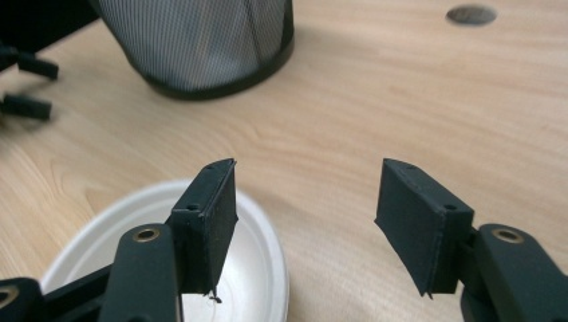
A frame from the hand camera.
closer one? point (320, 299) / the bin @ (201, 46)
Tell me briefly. Out of point (320, 299) and the bin @ (201, 46), closest to the camera is point (320, 299).
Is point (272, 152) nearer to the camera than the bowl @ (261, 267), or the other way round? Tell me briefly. Of the bowl @ (261, 267) and point (272, 152), the lower depth value goes to the bowl @ (261, 267).
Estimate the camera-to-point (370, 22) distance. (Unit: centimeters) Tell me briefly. Point (370, 22) appears at a camera distance of 35.5 cm.
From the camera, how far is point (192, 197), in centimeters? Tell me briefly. In camera coordinates, point (192, 197) has a depth of 7.9 cm.
